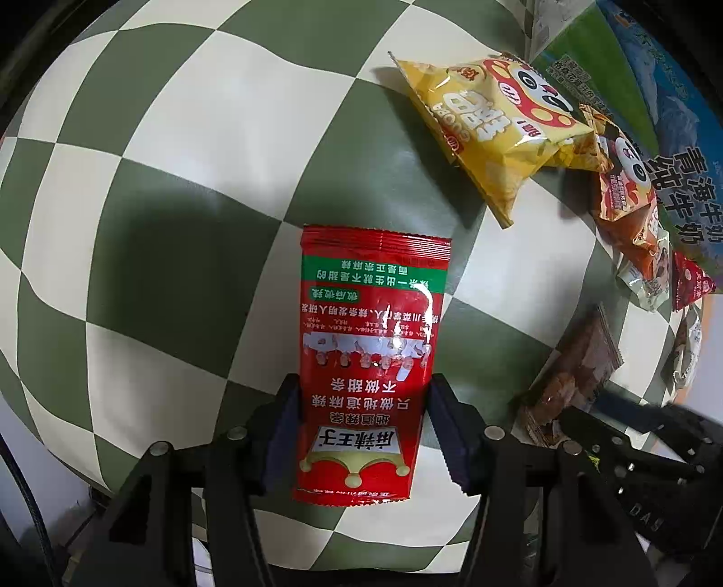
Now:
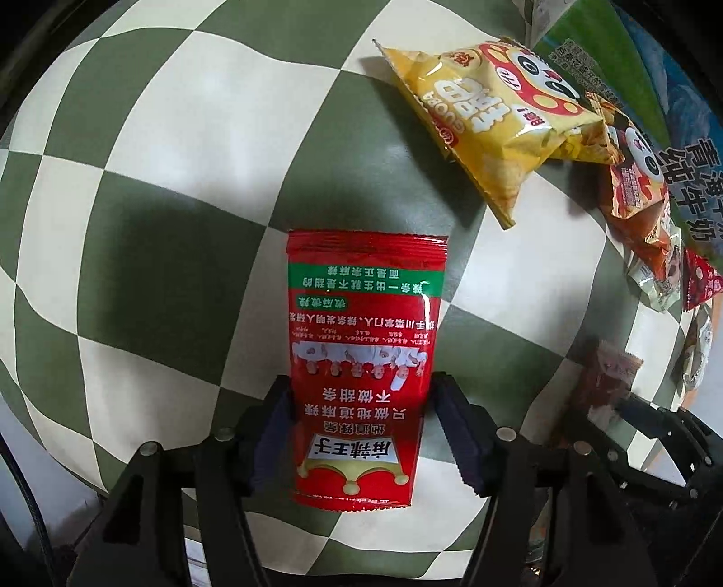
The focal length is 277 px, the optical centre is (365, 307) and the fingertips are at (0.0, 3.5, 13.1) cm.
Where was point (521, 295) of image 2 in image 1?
[517, 290]
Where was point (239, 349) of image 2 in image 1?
[248, 342]
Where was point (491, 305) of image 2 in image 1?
[490, 298]
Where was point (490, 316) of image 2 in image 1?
[489, 309]
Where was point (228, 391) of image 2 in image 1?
[235, 384]
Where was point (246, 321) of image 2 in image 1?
[256, 314]
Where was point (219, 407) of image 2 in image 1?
[226, 400]
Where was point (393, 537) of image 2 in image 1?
[395, 529]
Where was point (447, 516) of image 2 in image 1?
[447, 508]
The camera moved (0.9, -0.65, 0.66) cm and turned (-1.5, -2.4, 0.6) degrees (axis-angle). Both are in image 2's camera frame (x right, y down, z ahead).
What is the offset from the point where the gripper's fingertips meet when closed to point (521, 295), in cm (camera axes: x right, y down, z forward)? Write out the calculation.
Match in image 1: (517, 290)
Lens distortion: too large to triangulate
Depth ≈ 11.1 cm
Right of the camera ≈ 7.1 cm
Down from the camera ≈ -0.5 cm
Offset = (right, down, depth) - fingertips = (7.1, -0.5, 11.1) - (0.0, 3.5, 13.1) = (7.1, -4.0, -2.0) cm
Between the fingers? no
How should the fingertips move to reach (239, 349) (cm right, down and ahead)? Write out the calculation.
Match in image 1: (248, 342)
Lens distortion: too large to triangulate
Depth ≈ 11.3 cm
Right of the camera ≈ -5.6 cm
Down from the camera ≈ 1.9 cm
Offset = (right, down, depth) - fingertips = (-5.6, 1.9, 11.3) - (0.0, 3.5, 13.1) = (-5.6, -1.6, -1.8) cm
Between the fingers? no
